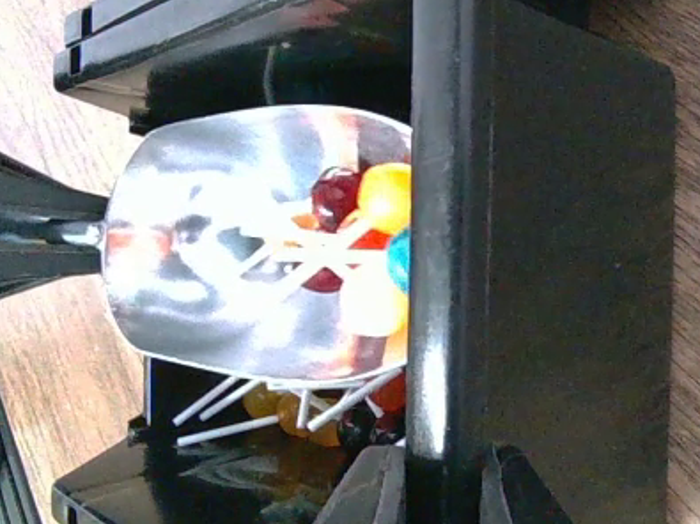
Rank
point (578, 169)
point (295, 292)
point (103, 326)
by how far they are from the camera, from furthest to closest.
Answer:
point (103, 326) → point (295, 292) → point (578, 169)

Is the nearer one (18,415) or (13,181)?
(13,181)

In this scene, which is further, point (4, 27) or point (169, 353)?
point (4, 27)

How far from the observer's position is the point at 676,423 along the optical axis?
139 millimetres

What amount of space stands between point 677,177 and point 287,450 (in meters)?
0.13

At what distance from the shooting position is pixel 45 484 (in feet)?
1.48

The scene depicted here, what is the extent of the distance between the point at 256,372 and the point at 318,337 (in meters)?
0.02

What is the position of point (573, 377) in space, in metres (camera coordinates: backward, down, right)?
(-0.110, 0.019, 0.036)

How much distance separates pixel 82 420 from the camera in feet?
1.31

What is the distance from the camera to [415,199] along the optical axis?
0.279 feet

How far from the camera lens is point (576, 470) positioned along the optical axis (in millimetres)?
112

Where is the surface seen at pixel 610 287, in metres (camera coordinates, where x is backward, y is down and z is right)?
(-0.117, 0.005, 0.045)

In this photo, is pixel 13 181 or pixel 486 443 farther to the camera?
pixel 13 181

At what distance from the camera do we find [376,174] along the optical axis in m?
0.13

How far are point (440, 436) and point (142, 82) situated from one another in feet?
0.40

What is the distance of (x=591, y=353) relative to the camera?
0.11m

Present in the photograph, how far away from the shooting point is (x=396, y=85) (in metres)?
0.15

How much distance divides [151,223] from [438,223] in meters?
0.12

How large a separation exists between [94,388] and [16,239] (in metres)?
0.19

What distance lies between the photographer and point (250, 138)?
0.16 m

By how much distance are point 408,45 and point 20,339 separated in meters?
0.44

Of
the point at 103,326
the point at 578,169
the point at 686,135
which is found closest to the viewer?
the point at 578,169

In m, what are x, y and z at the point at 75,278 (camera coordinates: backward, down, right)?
(-0.407, 0.009, -0.153)
